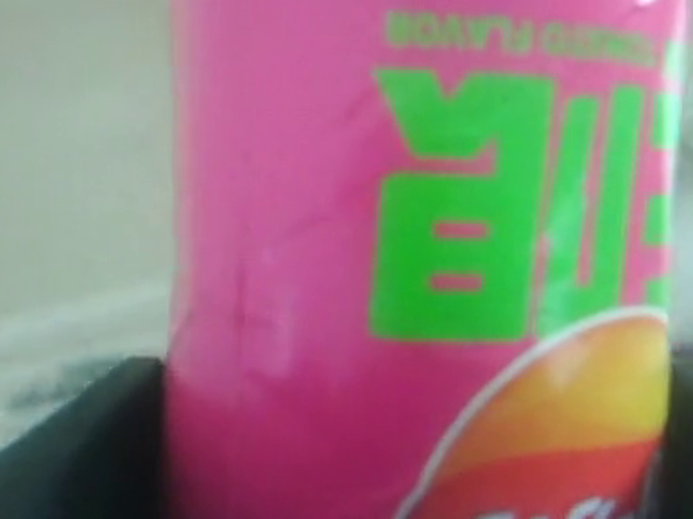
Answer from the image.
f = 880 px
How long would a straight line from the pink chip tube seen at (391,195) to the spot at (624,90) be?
1 in.
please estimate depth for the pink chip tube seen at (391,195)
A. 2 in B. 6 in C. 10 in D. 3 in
D.
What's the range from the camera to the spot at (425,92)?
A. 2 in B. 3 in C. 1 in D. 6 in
B.
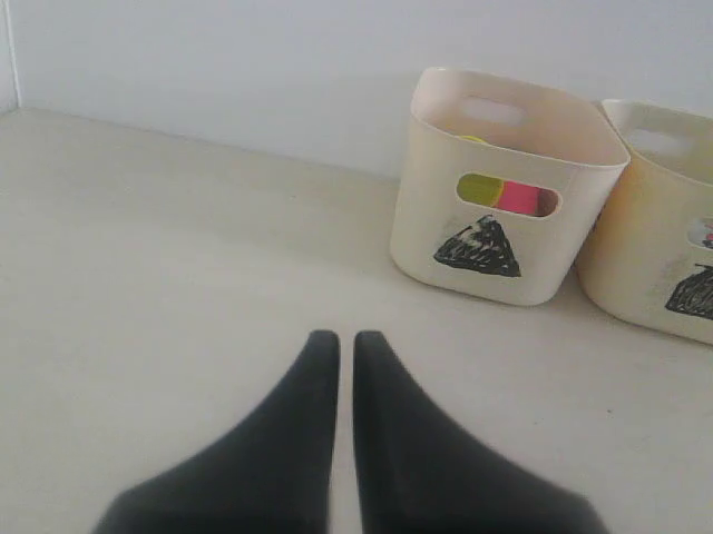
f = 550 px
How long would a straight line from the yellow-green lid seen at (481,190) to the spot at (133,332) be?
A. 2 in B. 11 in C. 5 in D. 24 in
B.
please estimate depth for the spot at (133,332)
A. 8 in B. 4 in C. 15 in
C.
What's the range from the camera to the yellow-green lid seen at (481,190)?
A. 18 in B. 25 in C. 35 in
A.
